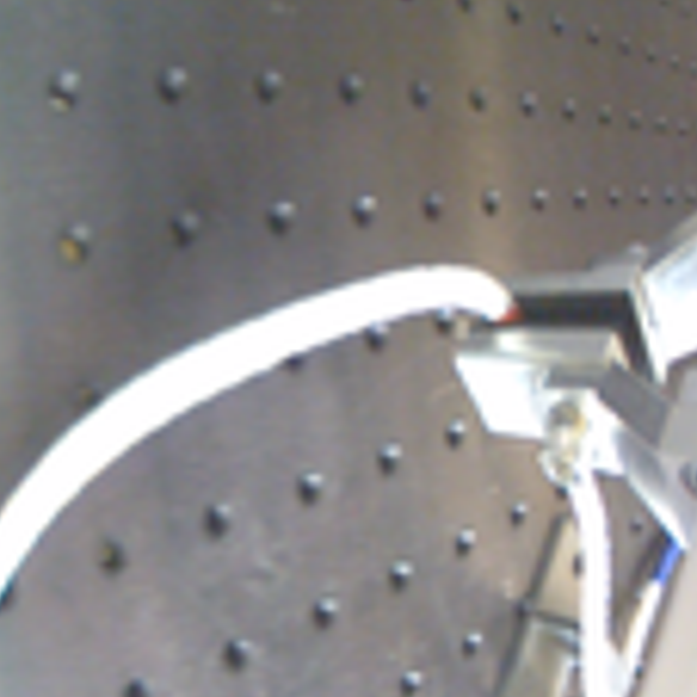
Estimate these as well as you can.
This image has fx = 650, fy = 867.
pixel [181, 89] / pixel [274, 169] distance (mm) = 27
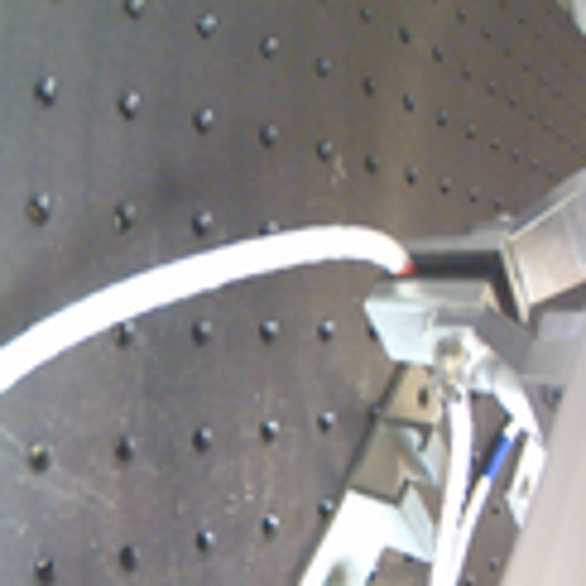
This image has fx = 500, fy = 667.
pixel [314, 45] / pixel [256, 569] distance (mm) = 142
